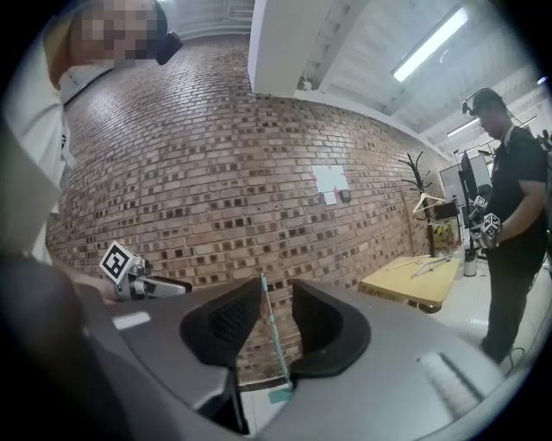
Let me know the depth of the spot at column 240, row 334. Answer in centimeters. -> 7.5cm
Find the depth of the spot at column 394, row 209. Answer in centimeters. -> 106.1cm
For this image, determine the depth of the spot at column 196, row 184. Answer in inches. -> 29.0in
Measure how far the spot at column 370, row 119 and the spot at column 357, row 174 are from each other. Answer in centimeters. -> 109.0cm
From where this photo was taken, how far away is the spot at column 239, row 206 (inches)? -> 30.3in
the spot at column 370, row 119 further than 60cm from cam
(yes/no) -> yes
